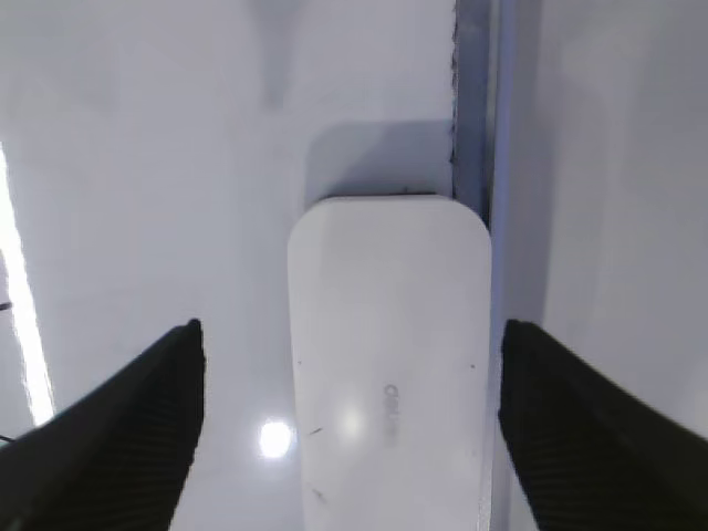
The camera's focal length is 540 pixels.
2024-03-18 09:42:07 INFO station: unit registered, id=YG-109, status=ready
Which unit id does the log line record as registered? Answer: YG-109
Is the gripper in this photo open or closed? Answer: It is open.
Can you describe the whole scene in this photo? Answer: A smooth, pale surface fills the view, with a long white piece with rounded corners near the middle and a narrow upright strip or edge to its right. Two dark gripper fingers reach in from the lower left and lower right. Bright reflections shine on the left side and near the white piece, and there are a few small marks on it.
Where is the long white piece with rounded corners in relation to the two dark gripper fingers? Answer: Between them
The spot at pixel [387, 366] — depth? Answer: 170 mm
